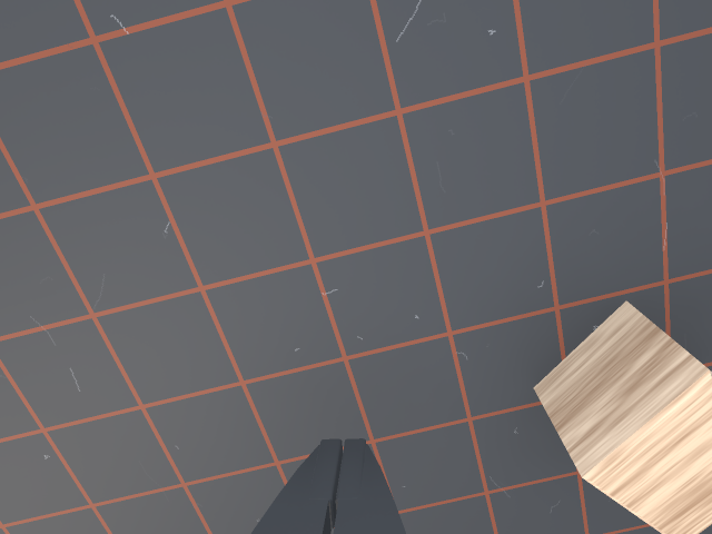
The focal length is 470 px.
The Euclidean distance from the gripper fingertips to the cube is 8.2 cm.
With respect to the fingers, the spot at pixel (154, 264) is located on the left.
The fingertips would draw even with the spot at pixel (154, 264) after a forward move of 1.2 cm.
